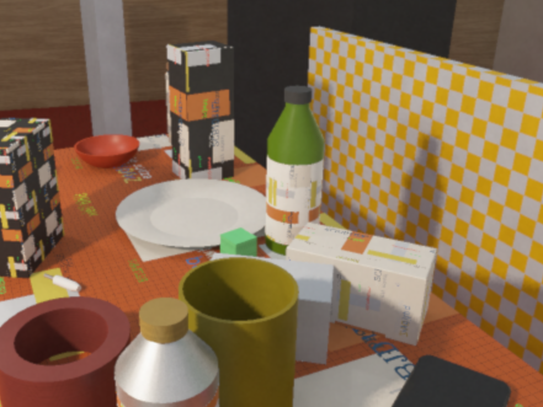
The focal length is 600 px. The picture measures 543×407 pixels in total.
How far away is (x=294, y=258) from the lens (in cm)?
57.7

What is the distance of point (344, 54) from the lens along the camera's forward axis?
1.087m

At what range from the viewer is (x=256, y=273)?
472 millimetres

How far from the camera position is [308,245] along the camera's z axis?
1.906ft

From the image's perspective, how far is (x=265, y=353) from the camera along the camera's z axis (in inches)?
16.11

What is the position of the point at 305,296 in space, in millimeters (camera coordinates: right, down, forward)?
(28, 79, 512)

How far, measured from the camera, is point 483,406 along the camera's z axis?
48.8cm

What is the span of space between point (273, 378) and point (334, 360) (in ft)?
0.423

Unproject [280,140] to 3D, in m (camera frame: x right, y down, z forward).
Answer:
(0.009, -0.069, 0.653)

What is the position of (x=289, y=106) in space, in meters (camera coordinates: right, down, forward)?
(0.019, -0.106, 0.650)

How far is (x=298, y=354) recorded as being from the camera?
534 millimetres

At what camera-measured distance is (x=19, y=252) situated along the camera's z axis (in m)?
0.624

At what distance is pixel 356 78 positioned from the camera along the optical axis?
42.00 inches
